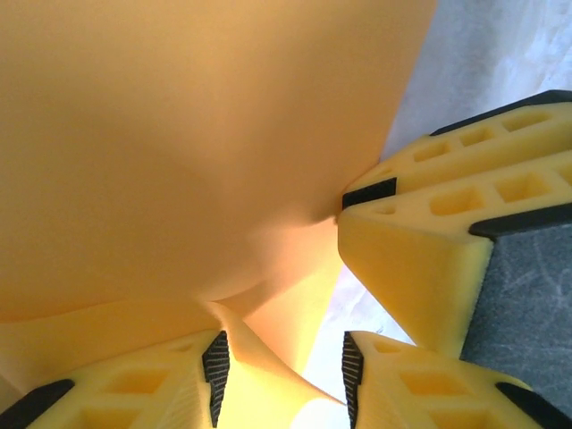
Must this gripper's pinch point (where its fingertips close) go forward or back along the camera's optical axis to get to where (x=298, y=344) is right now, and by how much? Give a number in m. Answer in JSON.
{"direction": "forward", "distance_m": 0.024}

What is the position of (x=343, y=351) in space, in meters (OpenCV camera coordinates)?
(0.017, 0.036, 0.095)

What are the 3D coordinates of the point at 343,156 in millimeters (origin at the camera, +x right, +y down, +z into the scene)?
(18, -18, 103)

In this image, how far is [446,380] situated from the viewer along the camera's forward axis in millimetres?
69

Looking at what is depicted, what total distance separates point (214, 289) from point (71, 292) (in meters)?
0.032

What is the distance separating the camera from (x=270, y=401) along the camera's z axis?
0.379 feet

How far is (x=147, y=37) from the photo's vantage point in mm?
60

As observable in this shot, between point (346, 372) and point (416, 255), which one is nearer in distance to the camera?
point (416, 255)

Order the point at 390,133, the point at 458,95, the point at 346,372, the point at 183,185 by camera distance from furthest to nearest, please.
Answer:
the point at 458,95
the point at 390,133
the point at 346,372
the point at 183,185

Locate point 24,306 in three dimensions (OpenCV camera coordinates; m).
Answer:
(-0.044, 0.015, 0.060)

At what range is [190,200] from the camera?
7.5 centimetres

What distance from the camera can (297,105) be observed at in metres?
0.085

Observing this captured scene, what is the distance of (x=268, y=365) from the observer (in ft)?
0.356

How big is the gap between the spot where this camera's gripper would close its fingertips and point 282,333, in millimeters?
17

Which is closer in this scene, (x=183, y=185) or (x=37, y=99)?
(x=37, y=99)

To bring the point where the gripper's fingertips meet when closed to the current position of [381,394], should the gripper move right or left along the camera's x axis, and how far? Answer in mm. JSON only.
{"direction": "right", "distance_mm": 18}

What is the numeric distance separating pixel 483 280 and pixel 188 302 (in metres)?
0.062

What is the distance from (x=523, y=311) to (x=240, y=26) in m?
0.076

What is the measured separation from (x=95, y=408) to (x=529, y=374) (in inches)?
3.23

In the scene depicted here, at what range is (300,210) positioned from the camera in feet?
0.321

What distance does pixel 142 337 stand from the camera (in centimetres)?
7.7

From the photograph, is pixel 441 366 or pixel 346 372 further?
pixel 346 372

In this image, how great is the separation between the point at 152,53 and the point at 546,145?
0.088 metres

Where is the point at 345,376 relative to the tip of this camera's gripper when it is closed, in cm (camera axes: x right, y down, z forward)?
(1.7, 0.8, 0.0)

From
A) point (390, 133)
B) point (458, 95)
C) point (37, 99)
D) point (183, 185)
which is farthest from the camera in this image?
point (458, 95)

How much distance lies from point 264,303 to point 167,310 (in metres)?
0.030

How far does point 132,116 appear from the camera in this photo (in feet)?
0.203
